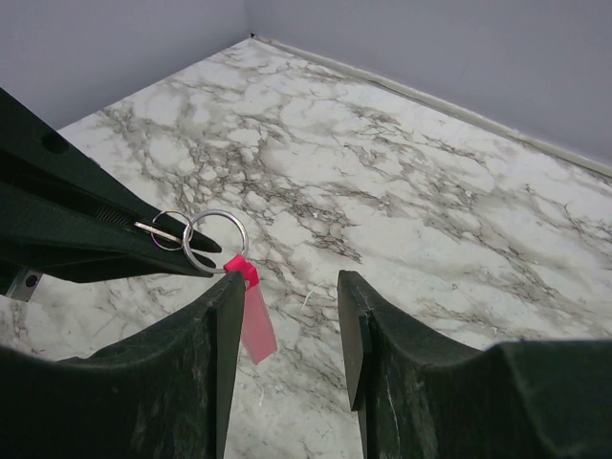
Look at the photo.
I need to know: is the spot at 507,167 over 1000 mm from the camera?

no

Need depth of the spot at 322,47 from the camera.

approx. 762 mm

What's the depth of the spot at 503,33 in this frame?

approx. 526 mm

Depth check: which is nearer the camera, the spot at 395,201 or the spot at 145,426?

the spot at 145,426

Guess how far the spot at 283,350 is from the lens.

approx. 368 mm

Does the gap between the lens and the spot at 266,75 exceed 360 mm?

yes

